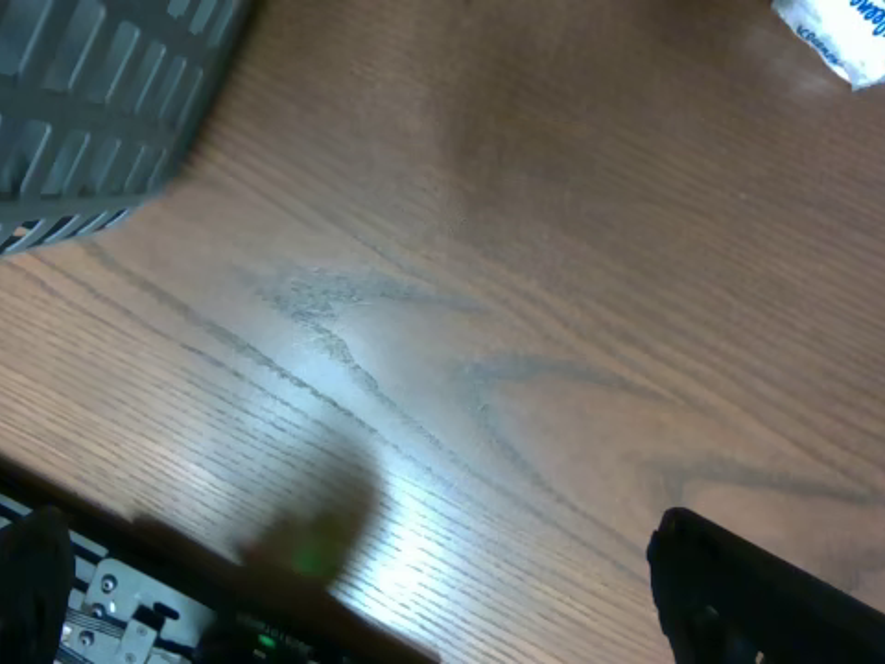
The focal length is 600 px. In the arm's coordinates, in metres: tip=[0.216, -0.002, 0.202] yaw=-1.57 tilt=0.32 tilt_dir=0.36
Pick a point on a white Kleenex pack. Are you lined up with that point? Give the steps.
White Kleenex pack: at (869, 35)
Where the gripper would land: (402, 335)
Gap right in the picture ≈ 0.181 m
Gap up in the picture ≈ 0.130 m
Picture right, in the arm's axes = (cos(yaw), sin(yaw)) = (cos(-1.57), sin(-1.57)) = (0.001, -1.000)
Picture up, in the arm's axes = (-sin(yaw), cos(yaw)) = (1.000, 0.001)
Move = gap right · picture right + gap up · picture up = 0.181 · (0.001, -1.000) + 0.130 · (1.000, 0.001) = (0.130, -0.181) m
New position = tip + move = (0.216, -0.002) + (0.130, -0.181) = (0.346, -0.183) m
Distance to move = √(0.130² + (-0.181)²) = 0.223 m
Lined up (within 0.02 m)? 0.223 ≥ 0.02, so no
